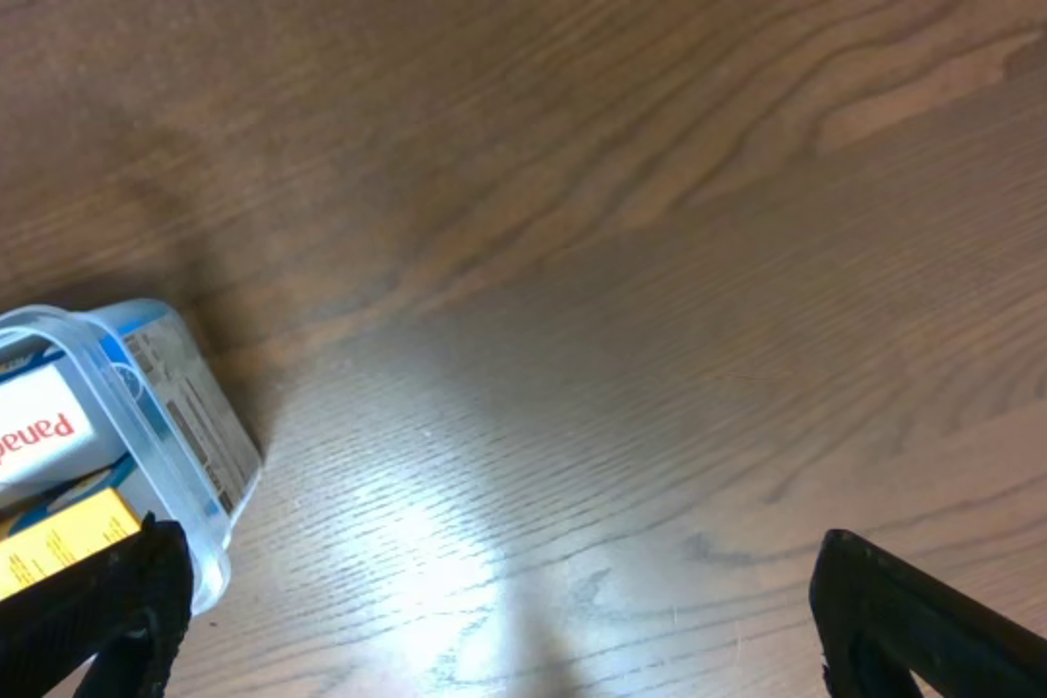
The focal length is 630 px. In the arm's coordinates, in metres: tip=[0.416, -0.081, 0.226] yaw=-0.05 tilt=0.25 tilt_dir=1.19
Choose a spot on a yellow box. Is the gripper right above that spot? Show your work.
Yellow box: at (94, 522)
Spot straight below the gripper: (465, 324)
Gap right in the picture ≈ -0.149 m
Gap up in the picture ≈ -0.066 m
Picture right, in the arm's axes = (cos(yaw), sin(yaw)) = (cos(-0.05), sin(-0.05)) = (0.999, -0.050)
Picture up, in the arm's axes = (-sin(yaw), cos(yaw)) = (0.050, 0.999)
Move = gap right · picture right + gap up · picture up = -0.149 · (0.999, -0.050) + (-0.066) · (0.050, 0.999) = (-0.152, -0.058) m
Goal = tip + move = (0.416, -0.081) + (-0.152, -0.058) = (0.264, -0.139) m
Distance to move = √((-0.152)² + (-0.058)²) = 0.163 m
Lined up (within 0.02 m)? 0.163 ≥ 0.02, so no
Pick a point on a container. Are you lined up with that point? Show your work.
Container: at (138, 375)
Spot straight below the gripper: (465, 324)
Gap right in the picture ≈ -0.134 m
Gap up in the picture ≈ -0.010 m
Picture right, in the arm's axes = (cos(yaw), sin(yaw)) = (cos(-0.05), sin(-0.05)) = (0.999, -0.050)
Picture up, in the arm's axes = (-sin(yaw), cos(yaw)) = (0.050, 0.999)
Move = gap right · picture right + gap up · picture up = -0.134 · (0.999, -0.050) + (-0.010) · (0.050, 0.999) = (-0.134, -0.003) m
Goal = tip + move = (0.416, -0.081) + (-0.134, -0.003) = (0.282, -0.084) m
Distance to move = √((-0.134)² + (-0.003)²) = 0.134 m
Lined up (within 0.02 m)? 0.134 ≥ 0.02, so no
